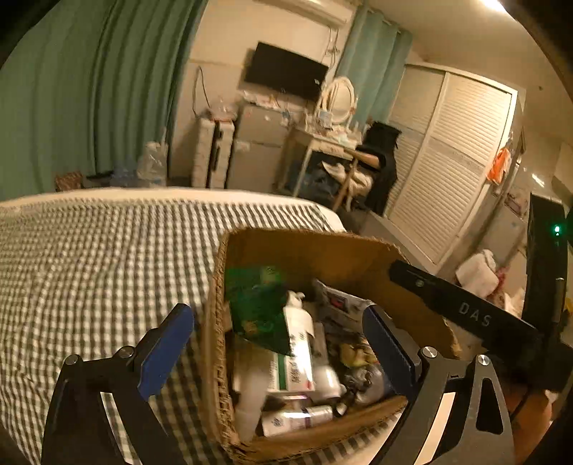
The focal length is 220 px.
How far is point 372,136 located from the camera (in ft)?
6.744

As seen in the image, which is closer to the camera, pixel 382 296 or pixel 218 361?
pixel 218 361

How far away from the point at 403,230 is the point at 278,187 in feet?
4.619

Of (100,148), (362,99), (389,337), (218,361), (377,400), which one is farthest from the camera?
(362,99)

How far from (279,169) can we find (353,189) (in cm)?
92.4

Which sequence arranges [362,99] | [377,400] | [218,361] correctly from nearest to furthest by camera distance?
1. [218,361]
2. [377,400]
3. [362,99]

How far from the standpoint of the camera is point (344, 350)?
265 millimetres

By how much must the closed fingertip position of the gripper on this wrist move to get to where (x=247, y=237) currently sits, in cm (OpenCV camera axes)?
(-3.4, -4.3, 11.8)

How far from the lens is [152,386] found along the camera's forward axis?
0.202 feet

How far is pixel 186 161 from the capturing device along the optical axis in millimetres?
1845

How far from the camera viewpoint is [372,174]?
1.483 metres

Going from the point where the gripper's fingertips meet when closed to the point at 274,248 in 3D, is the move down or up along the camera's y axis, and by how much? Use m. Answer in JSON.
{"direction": "up", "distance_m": 0.031}

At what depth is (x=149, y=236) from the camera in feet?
1.283

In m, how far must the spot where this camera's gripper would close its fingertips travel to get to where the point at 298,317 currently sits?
0.128

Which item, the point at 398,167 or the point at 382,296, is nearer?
the point at 382,296

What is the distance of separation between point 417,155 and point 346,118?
0.853m

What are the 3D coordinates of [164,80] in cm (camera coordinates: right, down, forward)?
(-98.7, -143.4, 132.5)

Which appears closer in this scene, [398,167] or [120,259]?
[120,259]

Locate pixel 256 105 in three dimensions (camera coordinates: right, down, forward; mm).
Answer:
(-162, -1071, 1448)

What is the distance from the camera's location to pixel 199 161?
5.066 ft

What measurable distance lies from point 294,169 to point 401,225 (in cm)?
128.2

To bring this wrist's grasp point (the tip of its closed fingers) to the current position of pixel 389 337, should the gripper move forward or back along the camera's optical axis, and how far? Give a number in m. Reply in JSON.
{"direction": "back", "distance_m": 0.052}

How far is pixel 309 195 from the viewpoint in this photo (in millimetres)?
1826

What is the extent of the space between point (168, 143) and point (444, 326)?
7.209 ft

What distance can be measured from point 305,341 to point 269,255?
113 mm

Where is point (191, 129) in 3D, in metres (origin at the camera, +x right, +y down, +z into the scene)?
(-0.782, -1.045, 1.687)

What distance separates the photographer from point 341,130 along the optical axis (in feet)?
6.421
